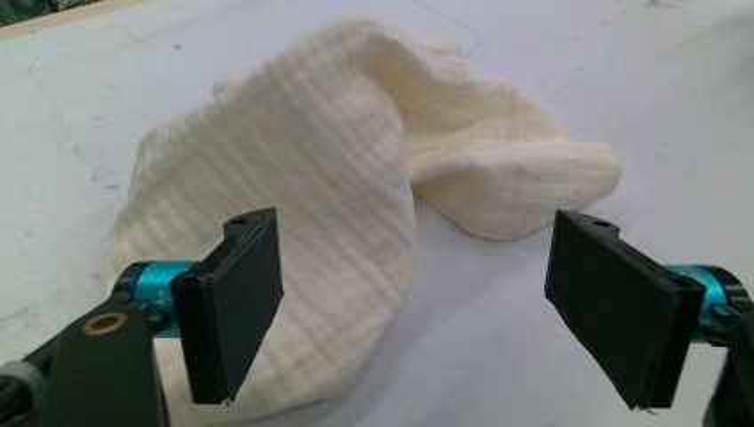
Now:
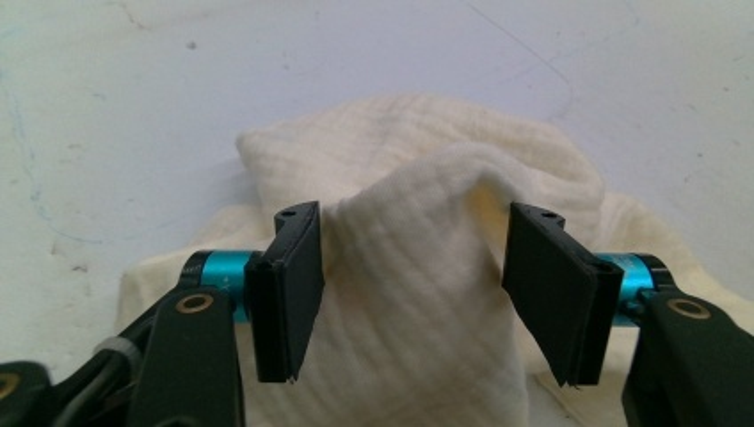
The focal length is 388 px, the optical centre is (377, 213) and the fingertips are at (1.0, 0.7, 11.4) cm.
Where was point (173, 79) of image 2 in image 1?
[166, 70]
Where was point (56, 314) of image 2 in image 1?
[100, 213]
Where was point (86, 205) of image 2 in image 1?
[112, 151]
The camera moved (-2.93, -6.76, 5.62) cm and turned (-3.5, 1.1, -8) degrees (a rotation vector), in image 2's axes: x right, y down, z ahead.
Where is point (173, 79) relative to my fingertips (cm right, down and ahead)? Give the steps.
Match in image 1: (166, 70)
Lens distortion: small
Corrected for the turn = (166, 70) rotated by (3.5, -1.1, 8) degrees = (175, 11)
Shift in y = 11 − 79 = -68 px
Pixels from centre = 11 − 213 = -202 px
Depth = (focal length × move down − pixels from centre × move ahead) ÷ shift = (388 × (-6.76) − (-202) × 5.62) ÷ (-68) = (-2622.88 − (-1135.24)) ÷ (-68) = -1487.64 ÷ (-68) = 21.9 cm
Right of the camera ≈ -11.7 cm
Down from the camera ≈ -7.6 cm
From the fingertips = (right, down, depth) − fingertips = (-11.7, -7.6, 21.9) − (1.0, 0.7, 11.4) = (-12.7, -8.3, 10.5) cm
Is that point where the fingertips would close? no
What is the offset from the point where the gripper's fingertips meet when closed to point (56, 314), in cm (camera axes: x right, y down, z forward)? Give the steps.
Match in image 1: (100, 213)
Lens distortion: small
Corrected for the turn = (100, 213) rotated by (3.5, -1.1, 8) degrees = (92, 149)
Shift in y = 149 − 314 = -165 px
Pixels from centre = 149 − 213 = -64 px
Depth = (focal length × move down − pixels from centre × move ahead) ÷ shift = (388 × (-6.76) − (-64) × 5.62) ÷ (-165) = (-2622.88 − (-359.68)) ÷ (-165) = -2263.2 ÷ (-165) = 13.7 cm
Right of the camera ≈ -11.5 cm
Down from the camera ≈ 3.6 cm
From the fingertips = (right, down, depth) − fingertips = (-11.5, 3.6, 13.7) − (1.0, 0.7, 11.4) = (-12.5, 2.9, 2.3) cm
Is that point where the fingertips would close? no
